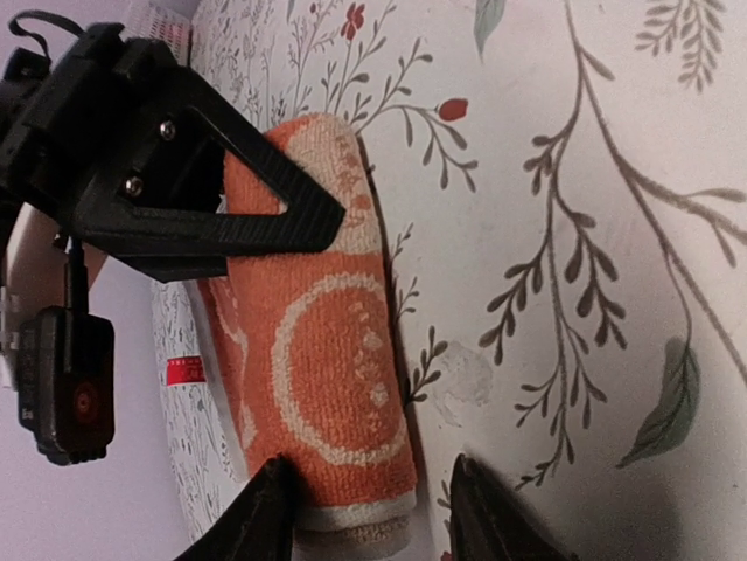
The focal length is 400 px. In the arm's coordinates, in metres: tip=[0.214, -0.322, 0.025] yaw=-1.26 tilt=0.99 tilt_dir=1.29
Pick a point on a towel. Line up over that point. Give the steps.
Towel: pixel (299, 321)
Going straight down, the gripper lands at: (371, 476)
Error right in the picture ≈ -0.021 m
Error up in the picture ≈ 0.039 m
Picture right, in the arm's axes = (cos(yaw), sin(yaw)) = (cos(-1.26), sin(-1.26)) = (0.306, -0.952)
Picture up, in the arm's axes = (-sin(yaw), cos(yaw)) = (0.952, 0.306)
Move = error right · picture right + error up · picture up = -0.021 · (0.306, -0.952) + 0.039 · (0.952, 0.306) = (0.031, 0.032) m
Target = tip + move = (0.214, -0.322) + (0.031, 0.032) = (0.245, -0.290) m
Length of the move = √(0.031² + 0.032²) = 0.045 m
Lined up to begin with (within 0.02 m)? 0.045 ≥ 0.02, so no
